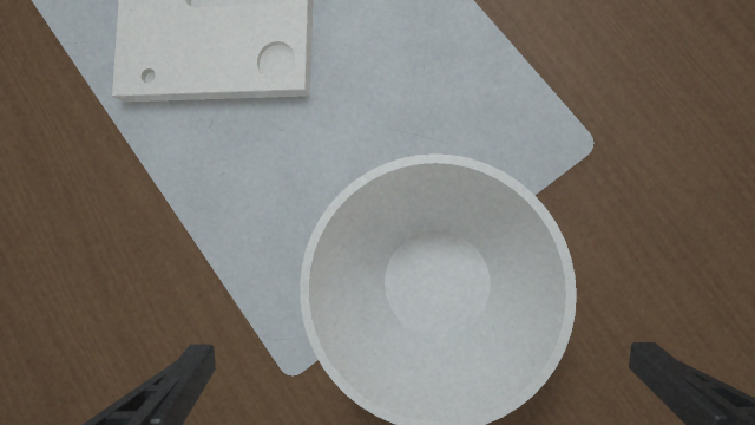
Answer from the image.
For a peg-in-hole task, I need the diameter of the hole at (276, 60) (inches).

1.1

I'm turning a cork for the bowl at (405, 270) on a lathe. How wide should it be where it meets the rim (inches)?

5.0

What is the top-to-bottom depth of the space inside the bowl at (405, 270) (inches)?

2.9

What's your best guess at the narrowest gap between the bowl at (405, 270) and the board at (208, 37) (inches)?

4.0

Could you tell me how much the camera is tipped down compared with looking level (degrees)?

80

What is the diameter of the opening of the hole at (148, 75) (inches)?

0.4

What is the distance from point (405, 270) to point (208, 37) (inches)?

8.3

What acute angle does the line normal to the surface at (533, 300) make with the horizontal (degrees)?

23

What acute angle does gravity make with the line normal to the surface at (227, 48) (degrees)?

0

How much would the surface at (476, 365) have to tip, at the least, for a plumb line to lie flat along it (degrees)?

24

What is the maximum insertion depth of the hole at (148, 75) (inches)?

0.2

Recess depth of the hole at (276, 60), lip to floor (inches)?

0.2

